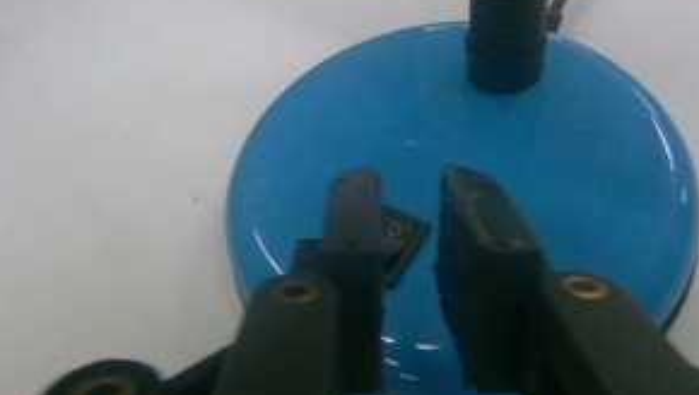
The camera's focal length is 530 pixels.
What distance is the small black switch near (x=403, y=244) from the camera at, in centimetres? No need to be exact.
14 cm.
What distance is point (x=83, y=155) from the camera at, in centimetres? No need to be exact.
21 cm.
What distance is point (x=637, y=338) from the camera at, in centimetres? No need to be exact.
6 cm.
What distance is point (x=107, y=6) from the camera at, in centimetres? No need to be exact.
28 cm.
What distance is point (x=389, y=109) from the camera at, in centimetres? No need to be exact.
17 cm.
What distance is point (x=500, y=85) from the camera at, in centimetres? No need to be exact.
16 cm.
